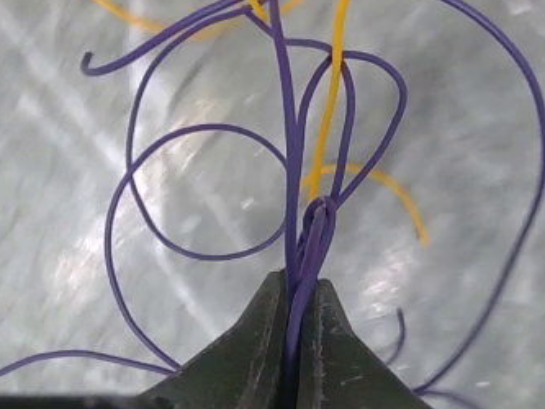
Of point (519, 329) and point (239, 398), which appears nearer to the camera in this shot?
point (239, 398)

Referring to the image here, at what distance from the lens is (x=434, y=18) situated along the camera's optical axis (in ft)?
0.788

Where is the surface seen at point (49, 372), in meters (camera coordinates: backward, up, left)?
(-0.261, -0.067, 0.088)

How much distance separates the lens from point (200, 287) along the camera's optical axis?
0.838 ft

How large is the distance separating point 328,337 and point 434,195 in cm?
15.8

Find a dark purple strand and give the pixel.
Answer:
(311,234)

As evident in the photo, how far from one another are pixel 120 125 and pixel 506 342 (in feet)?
0.580

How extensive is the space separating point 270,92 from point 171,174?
4.9 centimetres

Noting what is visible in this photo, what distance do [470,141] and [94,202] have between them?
0.484 feet

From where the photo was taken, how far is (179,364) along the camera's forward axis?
260 millimetres

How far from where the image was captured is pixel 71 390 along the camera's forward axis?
0.262 meters

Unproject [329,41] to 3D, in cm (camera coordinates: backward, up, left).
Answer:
(-24.2, 6.1, -2.2)

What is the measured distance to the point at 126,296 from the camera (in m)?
0.257

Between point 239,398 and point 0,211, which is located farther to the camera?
point 0,211

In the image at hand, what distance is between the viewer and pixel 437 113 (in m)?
0.245

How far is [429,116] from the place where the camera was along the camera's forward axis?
0.245 meters

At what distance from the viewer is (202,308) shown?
25.7cm
